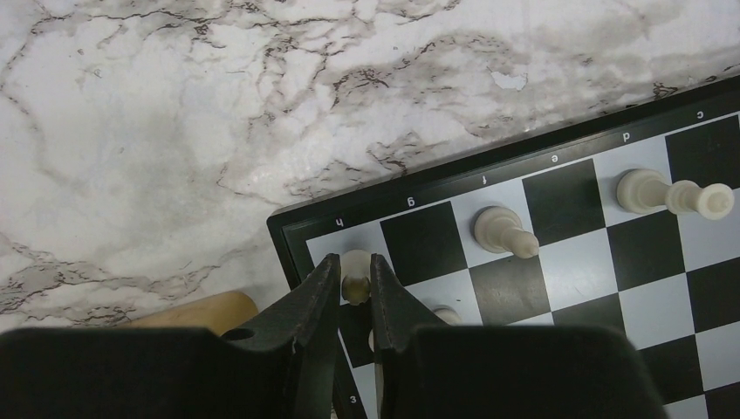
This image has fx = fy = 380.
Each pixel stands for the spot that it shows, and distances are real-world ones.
Q: distance between the point at (702, 221) and the point at (47, 123)? No need to be exact.
Answer: Around 30 cm
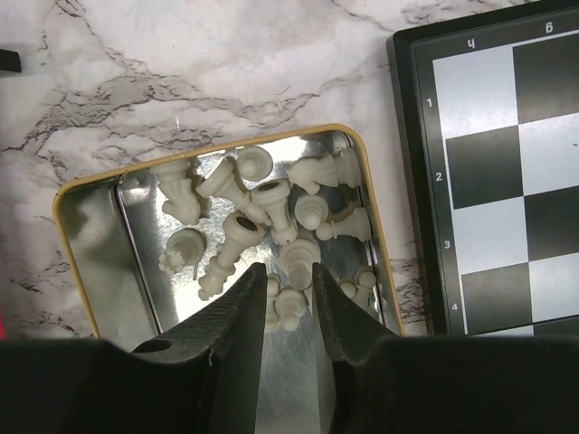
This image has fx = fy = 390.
Q: distance between the point at (486, 145) and the point at (156, 179)? No need to be exact.
Answer: Around 15 cm
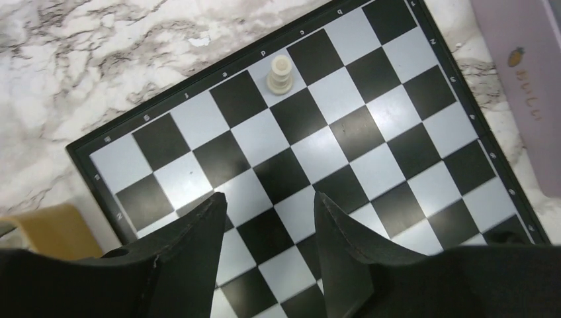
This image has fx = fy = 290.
Q: distance between the point at (375, 21) and the point at (93, 300)? No need to be exact.
Answer: Around 23 cm
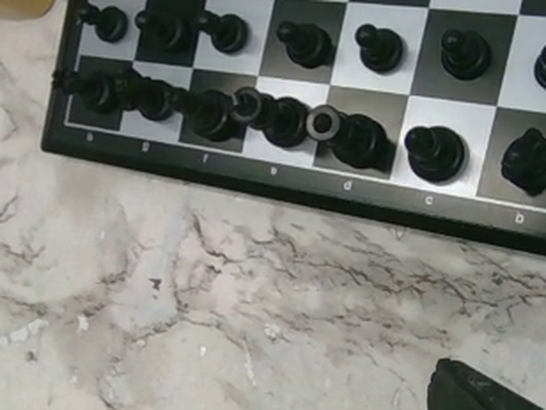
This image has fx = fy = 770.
Q: distance between the point at (506, 364) and the point at (48, 128)? No need to be exact.
Answer: Around 23 cm
